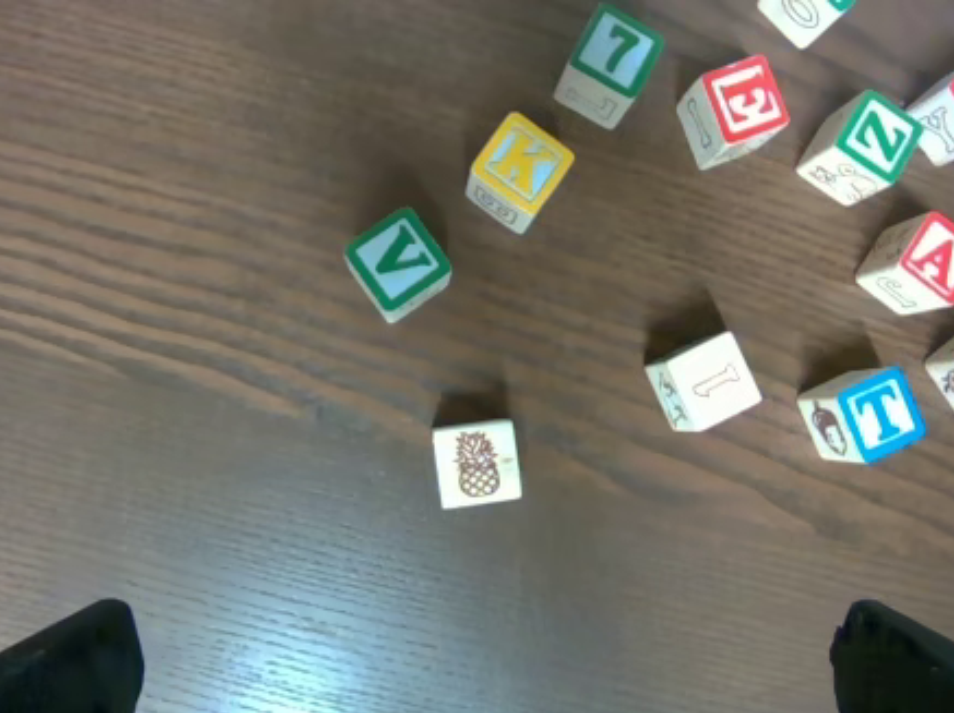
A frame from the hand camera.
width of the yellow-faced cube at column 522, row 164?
About 3 cm.
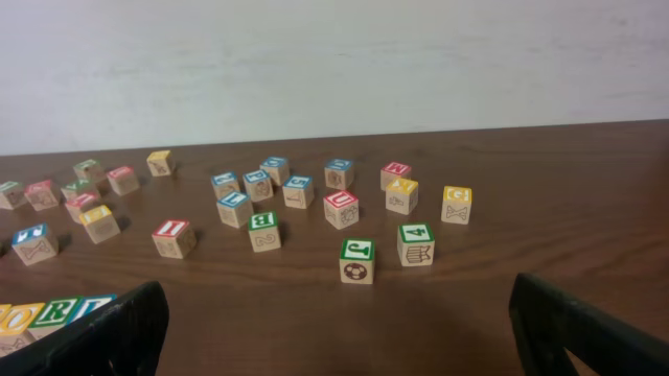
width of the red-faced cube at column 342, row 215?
About 4 cm.
